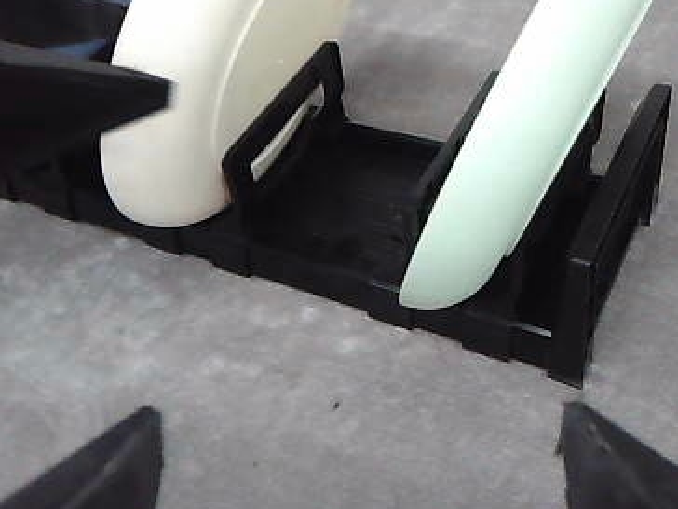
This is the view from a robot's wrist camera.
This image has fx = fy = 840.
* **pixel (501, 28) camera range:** 54.5 centimetres
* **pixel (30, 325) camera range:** 43.9 centimetres
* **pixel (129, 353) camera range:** 41.3 centimetres
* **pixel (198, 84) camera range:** 34.0 centimetres
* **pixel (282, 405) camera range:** 37.5 centimetres
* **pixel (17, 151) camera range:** 27.5 centimetres
